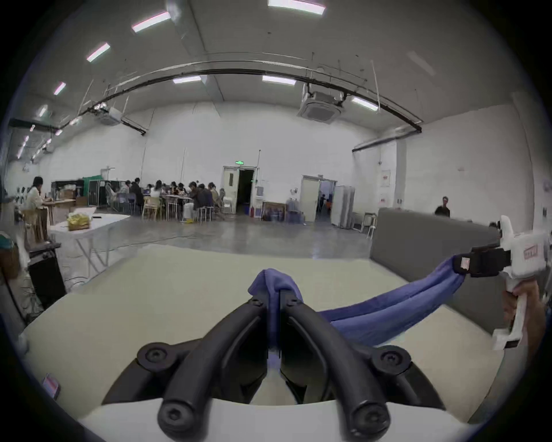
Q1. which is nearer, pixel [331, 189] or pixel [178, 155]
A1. pixel [178, 155]

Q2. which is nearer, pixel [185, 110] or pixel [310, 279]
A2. pixel [310, 279]

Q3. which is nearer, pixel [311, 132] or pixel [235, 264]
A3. pixel [235, 264]

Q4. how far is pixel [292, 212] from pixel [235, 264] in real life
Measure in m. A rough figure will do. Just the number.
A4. 5.7

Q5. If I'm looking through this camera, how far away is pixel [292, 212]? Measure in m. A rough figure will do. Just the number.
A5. 6.7

